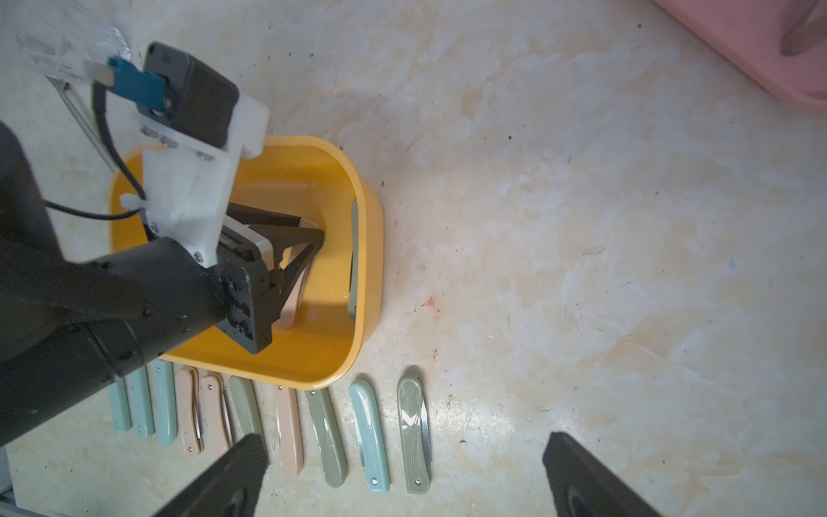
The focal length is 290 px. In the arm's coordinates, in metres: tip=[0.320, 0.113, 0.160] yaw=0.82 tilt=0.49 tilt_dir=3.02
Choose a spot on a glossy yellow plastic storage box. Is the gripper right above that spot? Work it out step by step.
Glossy yellow plastic storage box: pixel (303, 178)
Where the gripper would land: (464, 323)
Gap right in the picture ≈ -0.142 m
Gap up in the picture ≈ 0.112 m
Picture right, in the arm's axes = (cos(yaw), sin(yaw)) = (cos(0.82), sin(0.82)) = (0.682, 0.731)
Picture up, in the arm's axes = (-sin(yaw), cos(yaw)) = (-0.731, 0.682)
Move = gap right * picture right + gap up * picture up = -0.142 * (0.682, 0.731) + 0.112 * (-0.731, 0.682) = (-0.179, -0.027) m
Target = tip + move = (0.320, 0.113) + (-0.179, -0.027) = (0.141, 0.086) m
Length of the move = sqrt((-0.179)^2 + (-0.027)^2) = 0.181 m
Lined up (within 0.02 m)? 0.181 >= 0.02, so no
